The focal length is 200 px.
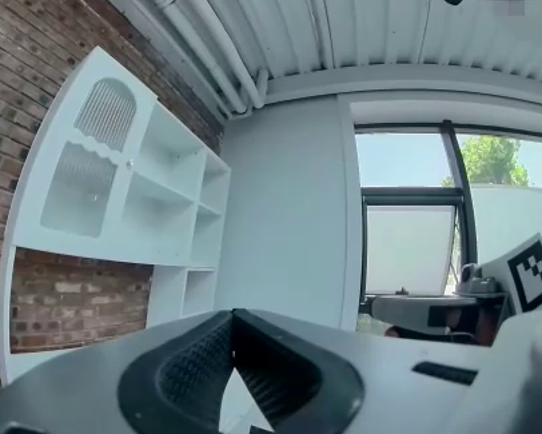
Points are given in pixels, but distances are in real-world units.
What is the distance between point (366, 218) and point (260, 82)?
55.36 inches

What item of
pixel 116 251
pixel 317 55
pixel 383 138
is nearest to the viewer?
pixel 116 251

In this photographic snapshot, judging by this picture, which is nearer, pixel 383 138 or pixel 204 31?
pixel 204 31

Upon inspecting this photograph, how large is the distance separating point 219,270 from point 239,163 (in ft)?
2.897

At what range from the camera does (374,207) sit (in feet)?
5.285

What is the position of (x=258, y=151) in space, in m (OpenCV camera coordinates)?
(-0.094, -0.541, 1.618)

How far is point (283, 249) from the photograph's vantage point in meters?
1.376

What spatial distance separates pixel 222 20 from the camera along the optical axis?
3.491 ft

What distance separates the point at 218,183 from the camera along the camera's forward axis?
1250mm

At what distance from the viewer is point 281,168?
1.528 m

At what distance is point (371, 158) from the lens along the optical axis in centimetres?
172.2

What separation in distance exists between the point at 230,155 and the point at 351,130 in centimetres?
101.1

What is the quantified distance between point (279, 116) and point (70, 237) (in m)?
1.702

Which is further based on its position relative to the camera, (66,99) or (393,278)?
(393,278)

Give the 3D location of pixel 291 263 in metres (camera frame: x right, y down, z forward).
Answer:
(0.140, 0.308, 1.342)

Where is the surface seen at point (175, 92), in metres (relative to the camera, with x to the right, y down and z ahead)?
(-0.627, -0.867, 1.136)

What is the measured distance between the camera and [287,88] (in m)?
1.560

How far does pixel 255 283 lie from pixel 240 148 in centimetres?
110.8

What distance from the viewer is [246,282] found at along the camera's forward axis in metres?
1.376

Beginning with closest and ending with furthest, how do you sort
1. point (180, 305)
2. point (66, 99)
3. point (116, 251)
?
point (66, 99), point (116, 251), point (180, 305)

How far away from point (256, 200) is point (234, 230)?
0.280m

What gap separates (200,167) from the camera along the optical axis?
97.3cm

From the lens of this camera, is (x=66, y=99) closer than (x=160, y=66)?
Yes
